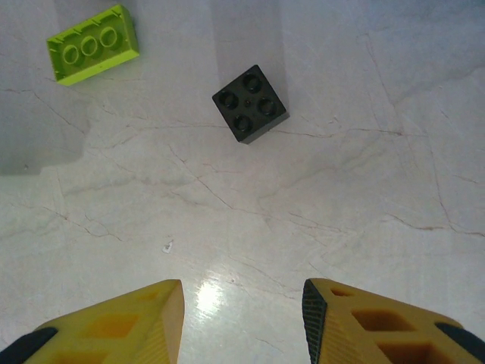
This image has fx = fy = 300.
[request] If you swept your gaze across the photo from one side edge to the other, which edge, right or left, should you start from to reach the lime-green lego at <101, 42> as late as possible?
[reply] right
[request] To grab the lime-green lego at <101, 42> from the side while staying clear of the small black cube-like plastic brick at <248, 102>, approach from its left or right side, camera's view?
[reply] left
